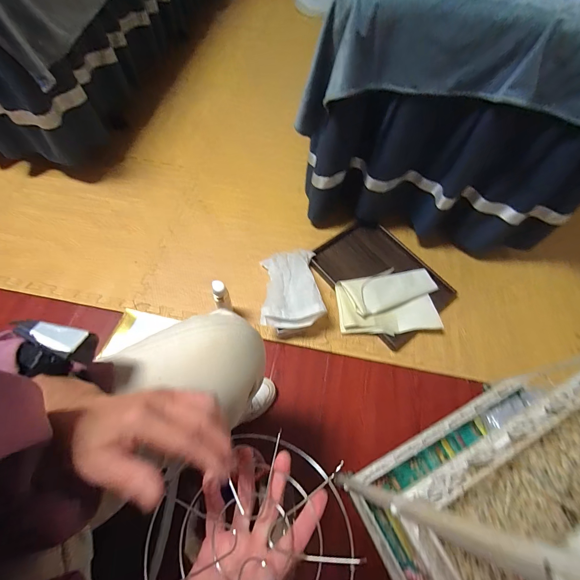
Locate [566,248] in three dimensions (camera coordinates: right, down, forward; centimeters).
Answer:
(92.3, -13.7, 101.2)

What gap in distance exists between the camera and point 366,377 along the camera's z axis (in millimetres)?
844

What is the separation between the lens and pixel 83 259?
93.4cm

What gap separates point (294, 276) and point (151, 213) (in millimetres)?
555

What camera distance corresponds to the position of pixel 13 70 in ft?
2.36

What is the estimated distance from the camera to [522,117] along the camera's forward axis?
65.8 centimetres

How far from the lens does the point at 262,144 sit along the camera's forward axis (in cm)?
122.5

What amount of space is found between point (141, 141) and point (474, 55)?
3.566 ft

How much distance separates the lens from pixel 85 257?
93.7 centimetres

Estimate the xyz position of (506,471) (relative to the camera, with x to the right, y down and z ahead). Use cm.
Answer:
(27.5, 23.0, 38.5)

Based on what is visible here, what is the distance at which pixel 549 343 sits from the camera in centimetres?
88.5

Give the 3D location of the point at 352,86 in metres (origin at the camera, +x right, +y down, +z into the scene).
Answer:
(0.134, -0.440, 0.656)

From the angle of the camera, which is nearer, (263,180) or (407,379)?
(407,379)

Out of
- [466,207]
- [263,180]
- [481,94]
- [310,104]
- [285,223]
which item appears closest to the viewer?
[481,94]

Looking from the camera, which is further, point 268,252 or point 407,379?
point 268,252

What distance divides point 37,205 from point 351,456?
119.7 cm

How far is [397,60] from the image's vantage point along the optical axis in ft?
2.03

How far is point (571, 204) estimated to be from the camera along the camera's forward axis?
779mm

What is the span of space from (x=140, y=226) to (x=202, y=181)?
27.2 centimetres

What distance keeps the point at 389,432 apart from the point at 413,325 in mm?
301

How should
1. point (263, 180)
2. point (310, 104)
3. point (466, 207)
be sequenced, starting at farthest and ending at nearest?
point (263, 180)
point (466, 207)
point (310, 104)

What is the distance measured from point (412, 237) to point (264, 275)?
51.6 cm

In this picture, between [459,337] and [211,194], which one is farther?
[211,194]
